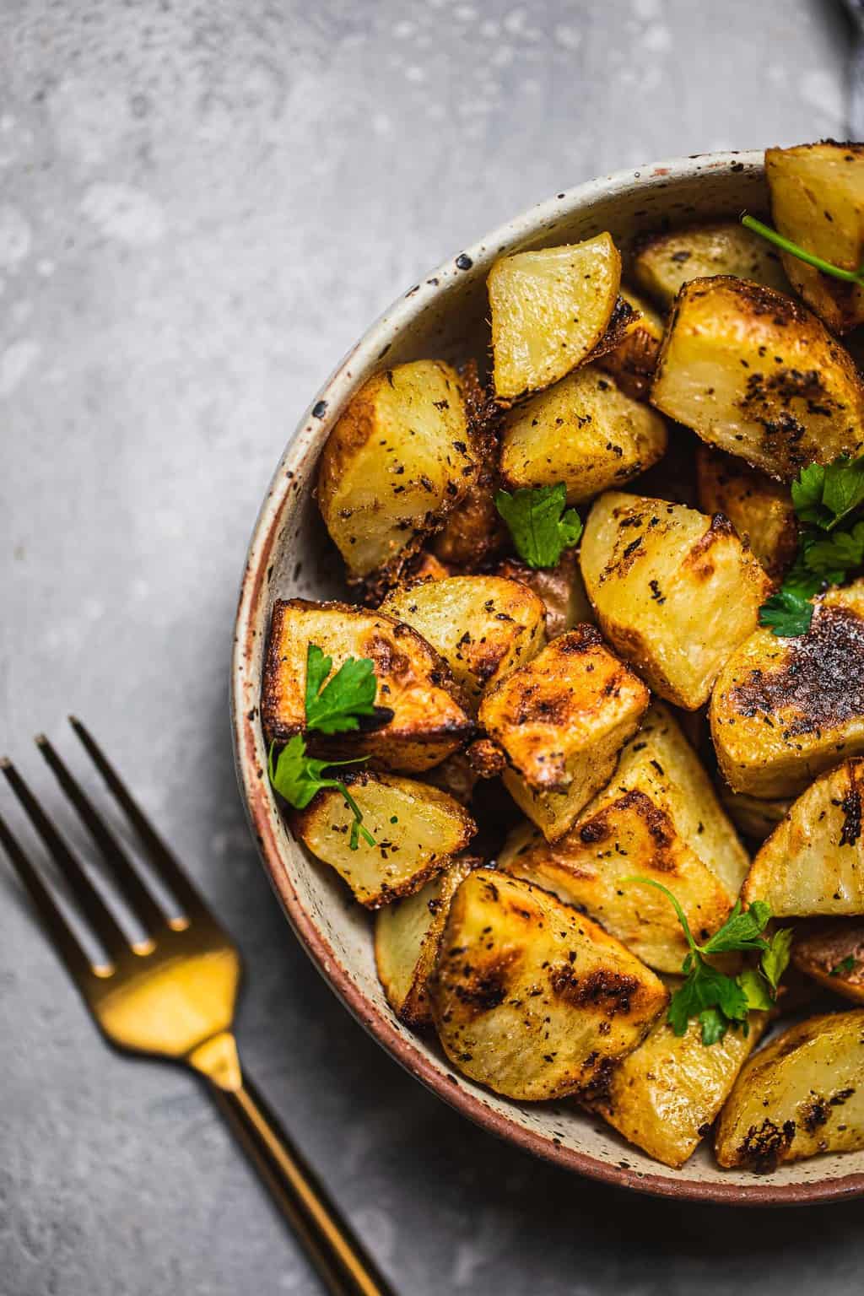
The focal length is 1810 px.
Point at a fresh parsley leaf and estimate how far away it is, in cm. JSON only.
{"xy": [311, 780], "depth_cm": 26.1}
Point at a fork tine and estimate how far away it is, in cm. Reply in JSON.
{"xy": [106, 843], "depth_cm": 32.6}
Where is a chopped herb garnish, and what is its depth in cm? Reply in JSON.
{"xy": [715, 984], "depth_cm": 27.2}
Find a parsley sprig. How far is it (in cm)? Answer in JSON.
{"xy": [326, 717], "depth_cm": 25.7}
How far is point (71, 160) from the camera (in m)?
0.343
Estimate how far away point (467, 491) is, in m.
0.275
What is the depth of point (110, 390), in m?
0.340
